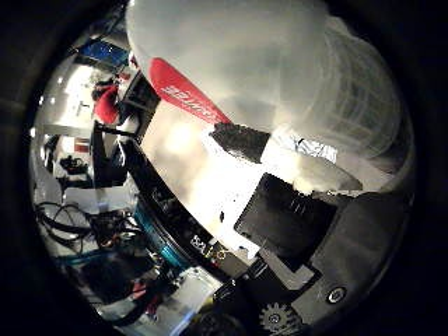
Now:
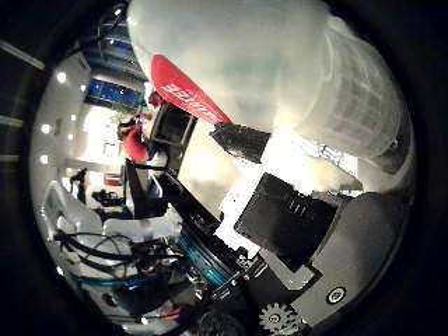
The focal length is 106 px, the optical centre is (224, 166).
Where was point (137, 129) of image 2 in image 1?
[113, 89]
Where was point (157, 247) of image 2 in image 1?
[116, 219]
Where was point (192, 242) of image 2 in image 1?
[148, 217]
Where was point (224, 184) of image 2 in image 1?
[186, 157]
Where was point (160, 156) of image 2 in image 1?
[132, 121]
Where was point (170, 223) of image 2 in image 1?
[126, 194]
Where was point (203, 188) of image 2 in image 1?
[164, 159]
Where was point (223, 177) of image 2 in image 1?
[185, 149]
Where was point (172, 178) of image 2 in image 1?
[138, 145]
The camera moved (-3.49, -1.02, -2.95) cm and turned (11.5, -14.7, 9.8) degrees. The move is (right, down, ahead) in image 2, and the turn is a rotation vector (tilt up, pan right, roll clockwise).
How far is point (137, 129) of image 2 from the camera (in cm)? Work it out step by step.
Match in image 1: (113, 89)
Lens distortion: too large to triangulate
Depth ≈ 145.6 cm
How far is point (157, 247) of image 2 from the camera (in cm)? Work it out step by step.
Match in image 1: (116, 219)
Lens distortion: too large to triangulate
Depth ≈ 43.6 cm
